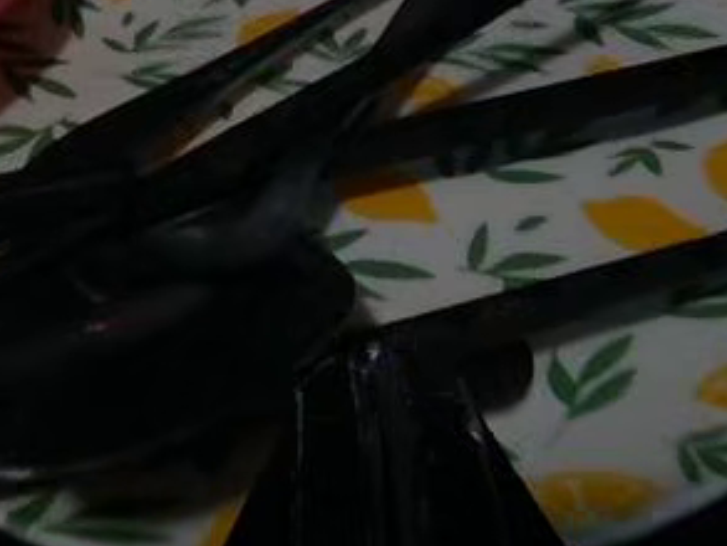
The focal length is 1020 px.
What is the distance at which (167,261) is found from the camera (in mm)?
141

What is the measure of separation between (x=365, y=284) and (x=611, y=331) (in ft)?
0.127

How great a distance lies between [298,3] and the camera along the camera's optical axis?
242 mm

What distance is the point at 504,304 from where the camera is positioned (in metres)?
0.151

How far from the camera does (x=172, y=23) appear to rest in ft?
0.775

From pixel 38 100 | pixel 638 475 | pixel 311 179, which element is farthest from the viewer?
pixel 38 100

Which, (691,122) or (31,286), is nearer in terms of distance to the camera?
(31,286)

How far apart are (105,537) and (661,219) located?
103mm

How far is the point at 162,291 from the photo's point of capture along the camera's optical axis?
13.5 cm

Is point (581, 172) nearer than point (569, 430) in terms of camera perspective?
No

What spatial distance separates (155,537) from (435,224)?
2.86 inches

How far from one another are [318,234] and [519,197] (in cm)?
3.6

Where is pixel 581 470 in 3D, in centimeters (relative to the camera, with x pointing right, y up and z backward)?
(2.8, -2.5, -13.5)

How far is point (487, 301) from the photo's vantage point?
152mm

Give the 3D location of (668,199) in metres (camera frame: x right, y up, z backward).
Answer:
(0.052, 0.013, -0.176)

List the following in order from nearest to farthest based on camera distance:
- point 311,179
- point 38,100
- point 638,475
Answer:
point 638,475 → point 311,179 → point 38,100

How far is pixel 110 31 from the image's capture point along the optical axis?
234 millimetres

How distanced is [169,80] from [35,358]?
104mm

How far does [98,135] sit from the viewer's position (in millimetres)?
188

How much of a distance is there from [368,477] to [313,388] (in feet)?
0.066

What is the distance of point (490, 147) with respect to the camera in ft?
0.611

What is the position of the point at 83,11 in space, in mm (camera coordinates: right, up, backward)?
(-68, 64, -238)

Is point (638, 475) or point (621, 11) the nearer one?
point (638, 475)
